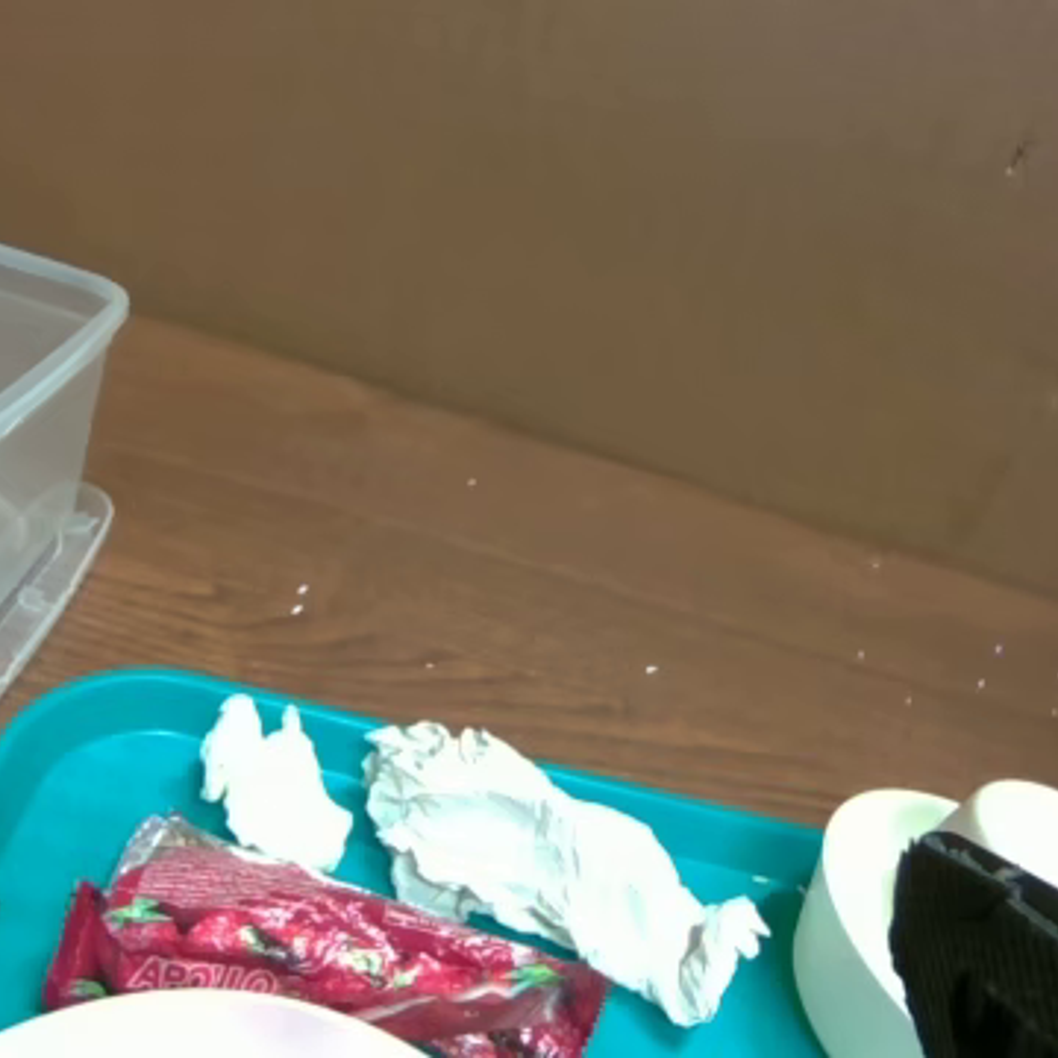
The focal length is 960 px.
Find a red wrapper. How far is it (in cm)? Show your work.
Position in the image: (216, 915)
Edges: (72, 908), (594, 973)
Apparent span = √((594 - 72)² + (973 - 908)²) = 526 px
True span ≈ 12.8 cm
Depth = focal length · true span / apparent span = 960 · 12.8 / 526 = 23.4 cm
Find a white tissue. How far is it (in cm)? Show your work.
Position in the image: (515, 853)
Edges: (368, 782), (751, 955)
Apparent span = √((751 - 368)² + (955 - 782)²) = 420 px
True span ≈ 12.5 cm
Depth = focal length · true span / apparent span = 960 · 12.5 / 420 = 28.6 cm
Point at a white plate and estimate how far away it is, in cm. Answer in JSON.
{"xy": [227, 1012], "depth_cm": 21.2}
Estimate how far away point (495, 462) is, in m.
0.56
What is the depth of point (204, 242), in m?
0.58
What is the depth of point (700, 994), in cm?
27.3
